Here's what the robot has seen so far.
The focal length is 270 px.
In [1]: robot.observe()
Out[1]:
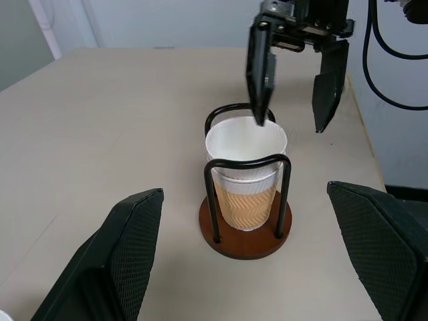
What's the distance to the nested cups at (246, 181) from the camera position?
0.215 m
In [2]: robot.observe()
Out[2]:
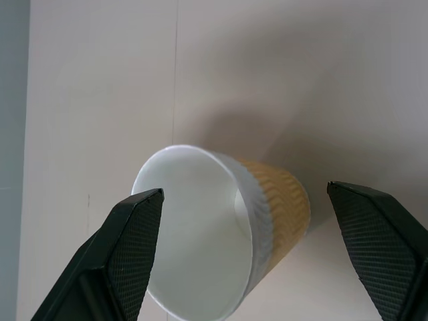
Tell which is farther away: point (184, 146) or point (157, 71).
Point (157, 71)
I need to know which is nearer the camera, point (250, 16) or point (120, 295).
Point (120, 295)
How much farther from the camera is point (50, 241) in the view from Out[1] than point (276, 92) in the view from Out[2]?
0.110 m
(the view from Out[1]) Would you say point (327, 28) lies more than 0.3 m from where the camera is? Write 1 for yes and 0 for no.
0
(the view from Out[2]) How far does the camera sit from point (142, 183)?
0.122 m
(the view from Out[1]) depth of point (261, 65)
0.187 m
